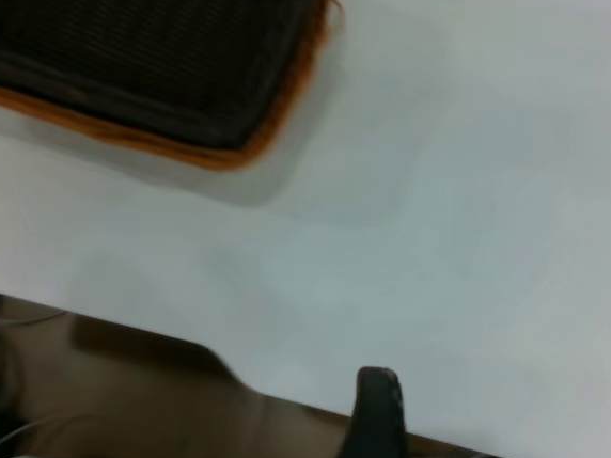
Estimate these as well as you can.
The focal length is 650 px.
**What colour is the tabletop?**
The tabletop is white.

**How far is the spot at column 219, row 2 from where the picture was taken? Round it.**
0.56m

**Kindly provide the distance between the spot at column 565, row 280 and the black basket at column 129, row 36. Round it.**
0.41m

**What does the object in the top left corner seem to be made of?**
Some kind of woven material

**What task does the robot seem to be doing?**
Possibly reaching toward a basket-like object

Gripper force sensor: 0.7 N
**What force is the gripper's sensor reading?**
The gripper force sensor reads 0.7 N.

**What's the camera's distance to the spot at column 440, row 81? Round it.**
0.55m

